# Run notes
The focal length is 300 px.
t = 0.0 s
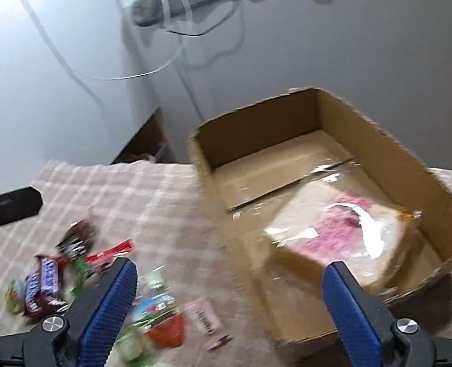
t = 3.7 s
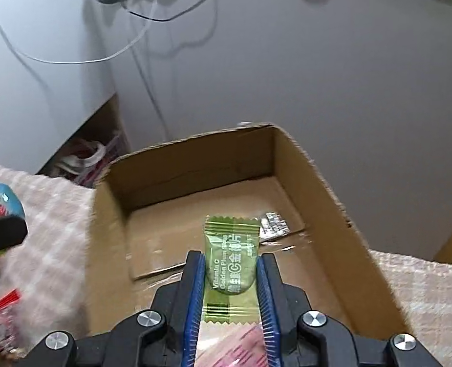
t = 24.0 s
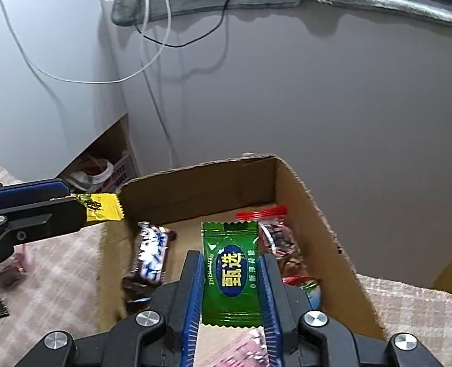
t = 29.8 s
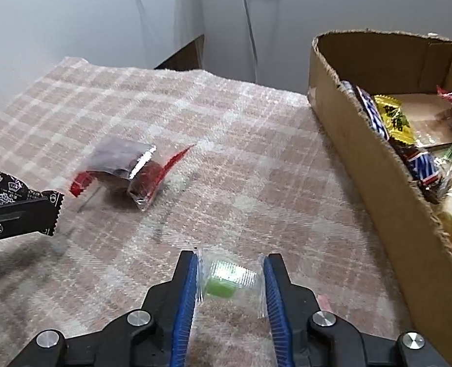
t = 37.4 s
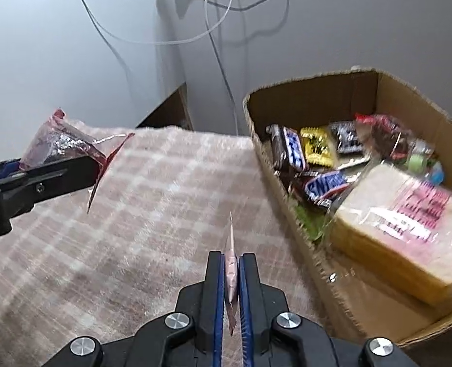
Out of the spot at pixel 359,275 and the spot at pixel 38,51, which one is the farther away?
spot at pixel 38,51
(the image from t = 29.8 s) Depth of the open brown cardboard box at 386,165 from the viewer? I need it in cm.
12.1
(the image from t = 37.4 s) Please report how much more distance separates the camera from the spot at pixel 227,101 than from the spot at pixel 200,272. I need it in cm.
57.2
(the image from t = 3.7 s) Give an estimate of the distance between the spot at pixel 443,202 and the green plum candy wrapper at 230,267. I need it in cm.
71.0
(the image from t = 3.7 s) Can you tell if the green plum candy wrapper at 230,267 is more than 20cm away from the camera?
no
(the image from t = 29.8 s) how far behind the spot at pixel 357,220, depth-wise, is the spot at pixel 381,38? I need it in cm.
3.9
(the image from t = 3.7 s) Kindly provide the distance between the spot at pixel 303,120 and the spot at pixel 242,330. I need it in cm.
51.1
